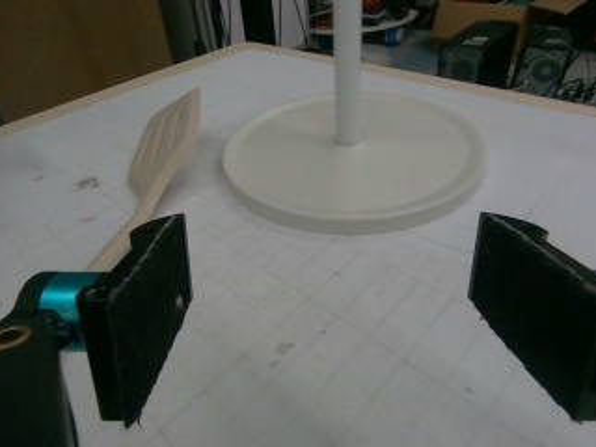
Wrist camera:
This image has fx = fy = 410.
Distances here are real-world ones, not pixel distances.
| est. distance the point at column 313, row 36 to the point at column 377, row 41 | 0.41 meters |
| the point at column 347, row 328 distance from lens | 0.20 meters |
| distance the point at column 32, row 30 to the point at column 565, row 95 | 1.96 meters |
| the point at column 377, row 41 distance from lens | 2.55 meters |
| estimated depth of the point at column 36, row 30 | 1.34 meters |
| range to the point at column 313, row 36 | 2.46 meters |
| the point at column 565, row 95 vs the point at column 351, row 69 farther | the point at column 565, row 95 |
